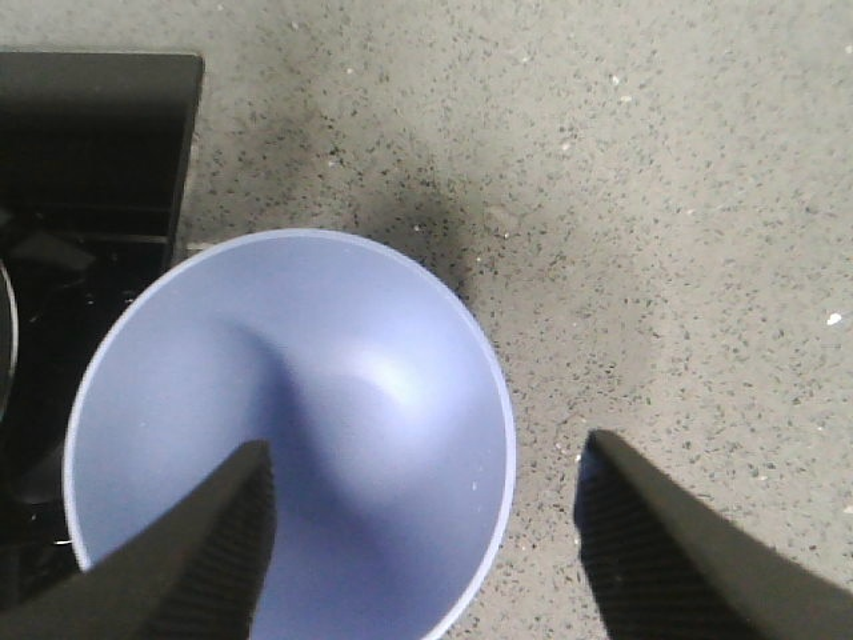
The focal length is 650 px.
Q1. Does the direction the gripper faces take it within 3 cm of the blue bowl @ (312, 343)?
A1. nope

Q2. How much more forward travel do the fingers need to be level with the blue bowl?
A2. about 14.4 cm

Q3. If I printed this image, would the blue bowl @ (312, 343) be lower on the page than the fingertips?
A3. nope

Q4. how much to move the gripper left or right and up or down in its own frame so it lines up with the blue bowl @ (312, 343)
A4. left by 4.7 cm, then down by 3.6 cm

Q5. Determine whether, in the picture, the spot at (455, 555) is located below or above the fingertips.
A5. below

